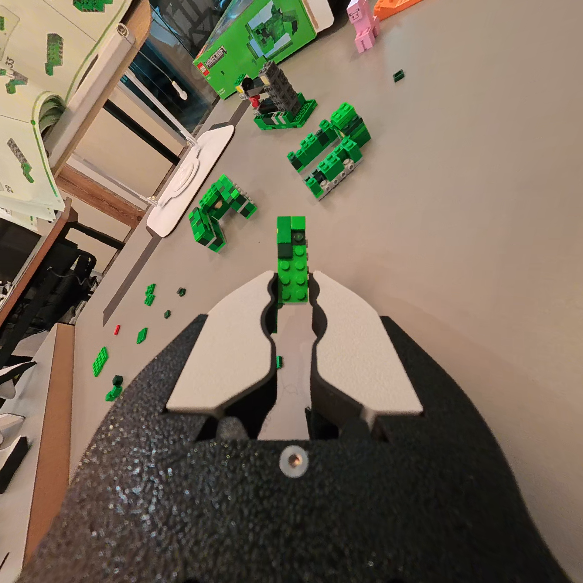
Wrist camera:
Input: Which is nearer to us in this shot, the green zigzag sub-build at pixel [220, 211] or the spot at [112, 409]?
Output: the spot at [112, 409]
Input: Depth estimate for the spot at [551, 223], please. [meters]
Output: 0.112 m
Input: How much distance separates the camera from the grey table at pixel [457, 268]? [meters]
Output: 0.128 m
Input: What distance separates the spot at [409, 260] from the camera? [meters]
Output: 0.145 m
